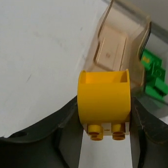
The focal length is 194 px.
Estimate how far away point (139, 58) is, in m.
0.333
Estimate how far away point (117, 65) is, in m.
0.357
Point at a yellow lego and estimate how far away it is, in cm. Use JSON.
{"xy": [103, 101], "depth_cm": 11.5}
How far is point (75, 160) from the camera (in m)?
0.110
